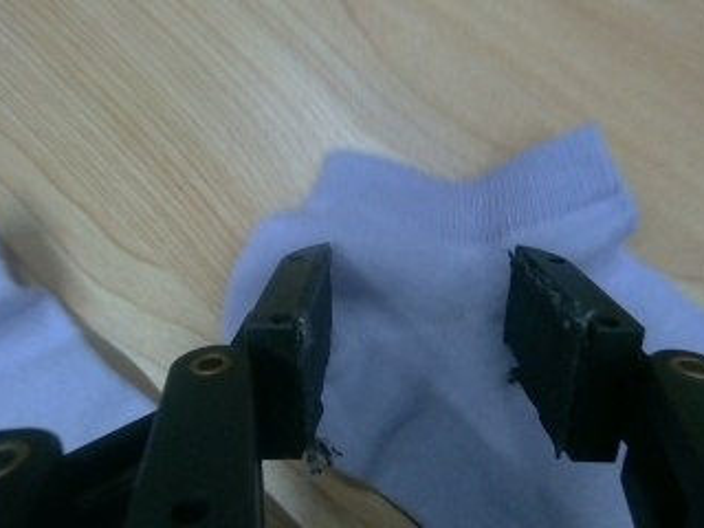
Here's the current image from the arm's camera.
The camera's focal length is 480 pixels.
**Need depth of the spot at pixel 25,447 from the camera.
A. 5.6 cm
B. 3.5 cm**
A

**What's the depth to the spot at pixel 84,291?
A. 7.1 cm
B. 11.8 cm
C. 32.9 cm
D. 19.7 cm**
B

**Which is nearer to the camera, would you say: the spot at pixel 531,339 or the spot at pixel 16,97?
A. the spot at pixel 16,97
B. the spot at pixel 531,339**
B

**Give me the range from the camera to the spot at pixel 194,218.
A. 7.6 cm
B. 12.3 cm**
B

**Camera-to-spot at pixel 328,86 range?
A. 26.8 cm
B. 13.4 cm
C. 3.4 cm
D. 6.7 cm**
B

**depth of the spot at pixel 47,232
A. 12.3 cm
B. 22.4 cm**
A

